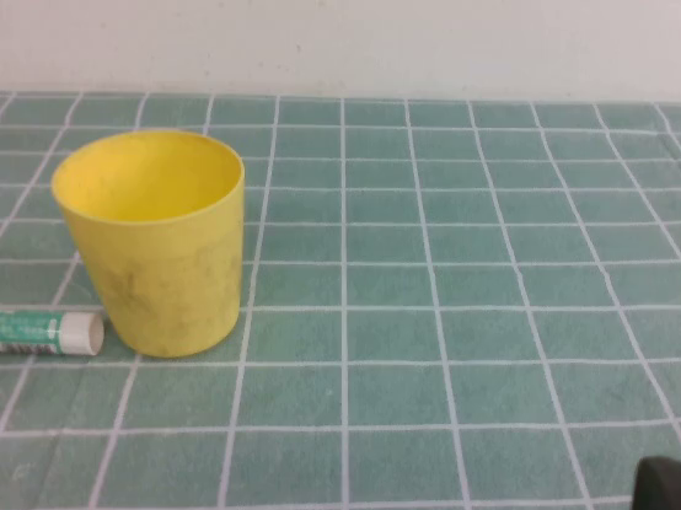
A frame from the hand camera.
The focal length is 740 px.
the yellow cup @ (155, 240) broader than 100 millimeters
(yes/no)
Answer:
No
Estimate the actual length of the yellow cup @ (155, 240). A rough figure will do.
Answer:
Roughly 106 millimeters
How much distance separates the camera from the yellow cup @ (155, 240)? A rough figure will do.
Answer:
Roughly 302 millimeters
